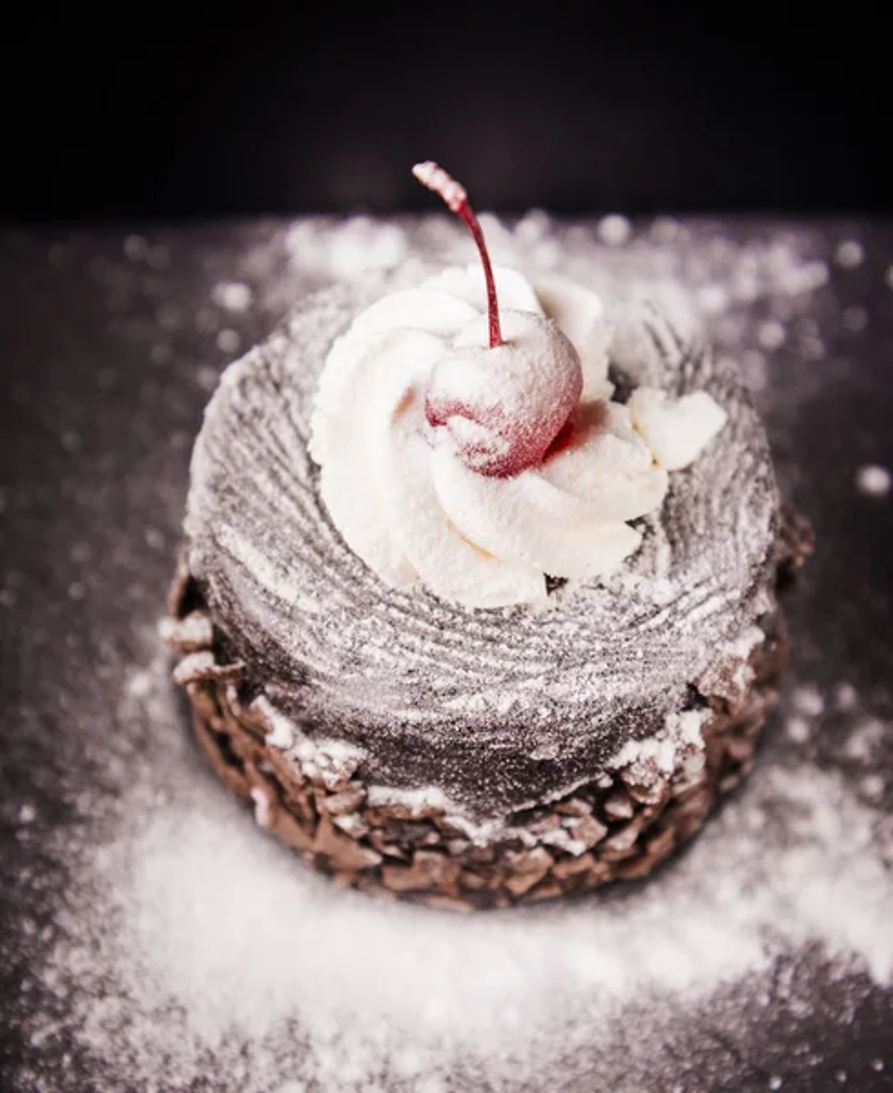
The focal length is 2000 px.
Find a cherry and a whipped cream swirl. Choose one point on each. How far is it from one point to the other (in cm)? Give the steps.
Cherry: at (502, 374), depth ≈ 24.6 cm
Whipped cream swirl: at (492, 441), depth ≈ 24.8 cm
Gap in the image plane ≈ 0.8 cm
Depth gap = 24.8 - 24.6 = 0.2 cm
Straight-line distance = sqrt(gap in the image plane^2 + depth gap^2) = sqrt(0.8^2 + 0.2^2) = 0.8 cm
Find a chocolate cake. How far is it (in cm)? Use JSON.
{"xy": [458, 676], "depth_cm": 25.1}
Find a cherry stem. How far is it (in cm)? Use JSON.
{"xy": [474, 228], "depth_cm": 24.0}
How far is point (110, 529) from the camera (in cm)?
32.5
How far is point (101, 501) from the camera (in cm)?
32.8
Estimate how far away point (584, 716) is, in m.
0.252
